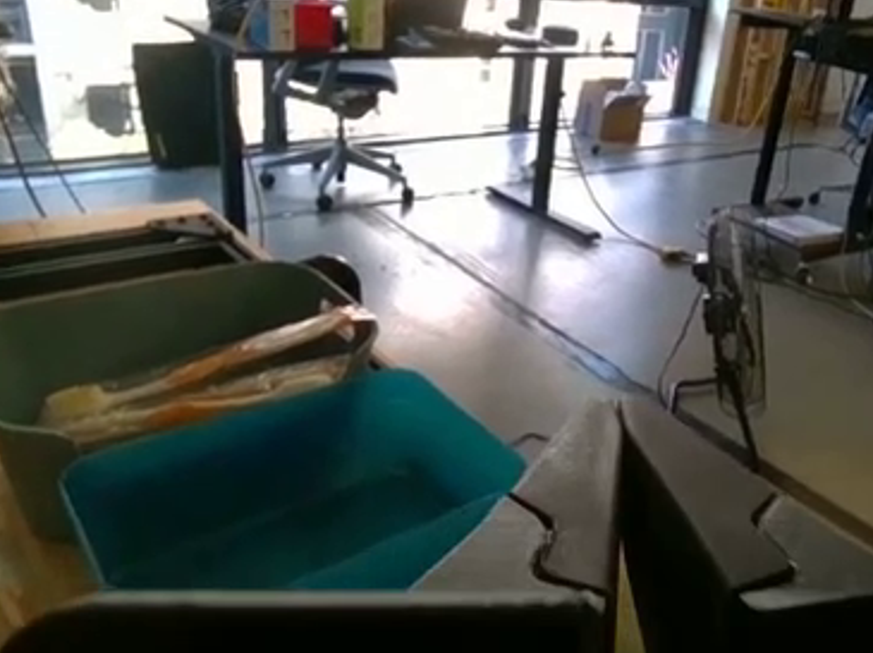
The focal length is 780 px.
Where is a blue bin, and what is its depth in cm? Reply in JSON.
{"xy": [316, 493], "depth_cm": 43.5}
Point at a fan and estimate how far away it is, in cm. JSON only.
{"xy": [721, 269], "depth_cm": 194.3}
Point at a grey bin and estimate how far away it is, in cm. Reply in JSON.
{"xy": [99, 336], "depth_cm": 46.9}
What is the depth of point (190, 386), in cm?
45.0
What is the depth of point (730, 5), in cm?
512.2
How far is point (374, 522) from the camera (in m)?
0.421
